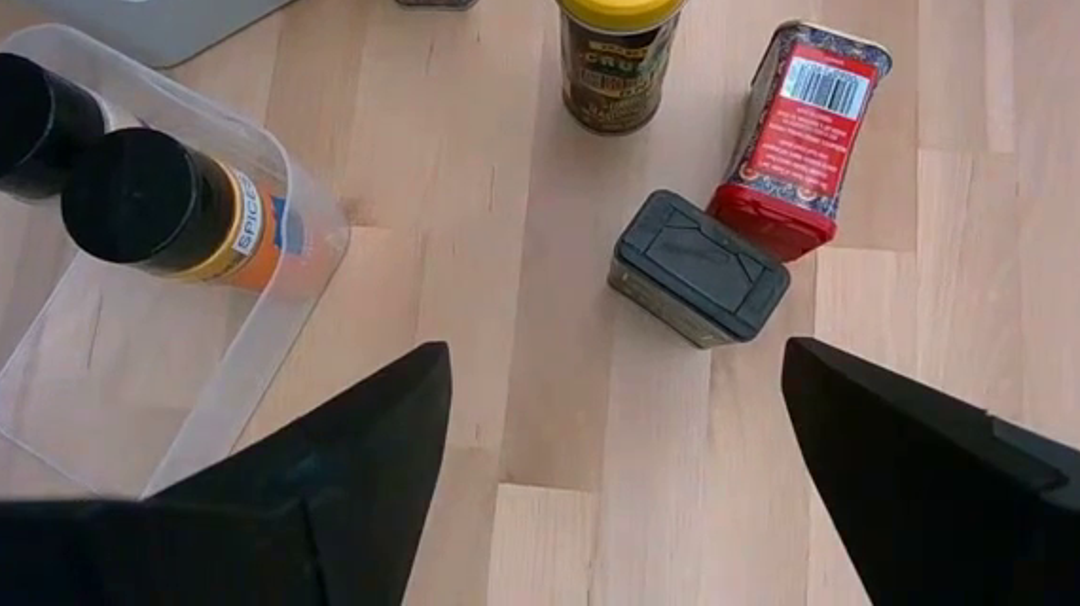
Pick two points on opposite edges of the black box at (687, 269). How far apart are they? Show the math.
Real size ≈ 5.8 cm
Edge pixels: (625, 227), (767, 323)
Apparent size = √((767 - 625)² + (323 - 227)²) = 171 px
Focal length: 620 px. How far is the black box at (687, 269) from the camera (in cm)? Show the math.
Depth = focal length · real size / apparent size = 620 · 5.8 / 171 = 21.0 cm
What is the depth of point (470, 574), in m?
0.277
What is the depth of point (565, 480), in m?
0.282
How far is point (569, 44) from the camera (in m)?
0.243
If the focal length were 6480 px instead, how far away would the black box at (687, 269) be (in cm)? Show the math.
Depth = focal length · real size / apparent size = 6480 · 5.8 / 171 = 219.8 cm
